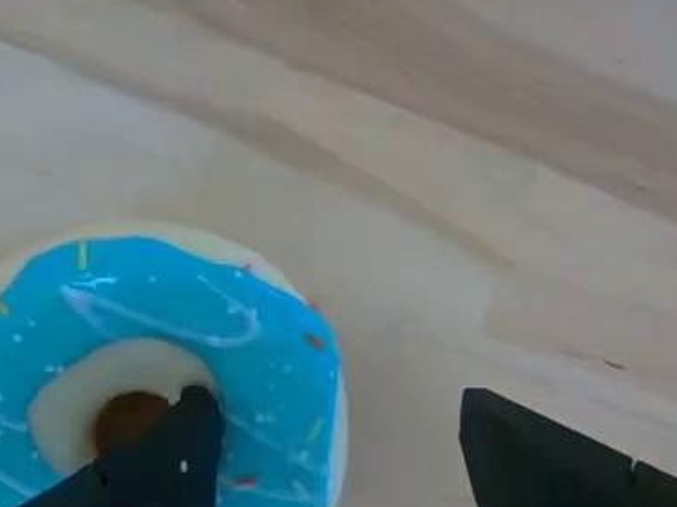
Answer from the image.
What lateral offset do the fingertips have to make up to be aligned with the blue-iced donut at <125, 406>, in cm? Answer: left by 3.8
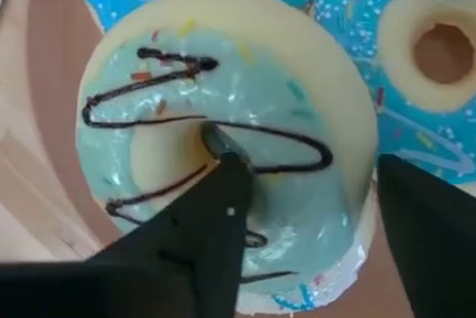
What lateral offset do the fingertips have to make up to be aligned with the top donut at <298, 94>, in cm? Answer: left by 0.5
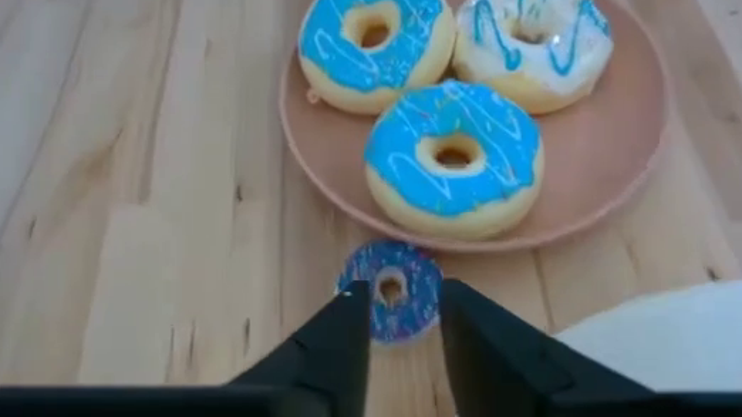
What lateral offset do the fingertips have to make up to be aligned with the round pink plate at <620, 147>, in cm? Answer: right by 11.9
